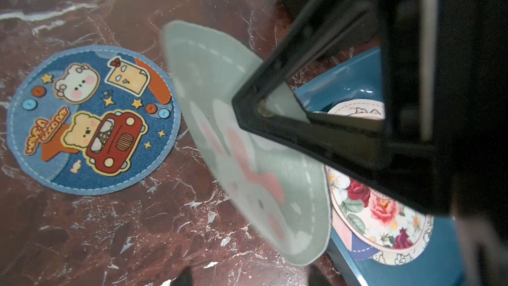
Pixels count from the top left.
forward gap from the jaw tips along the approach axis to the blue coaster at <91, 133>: 16 cm
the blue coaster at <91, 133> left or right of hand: left
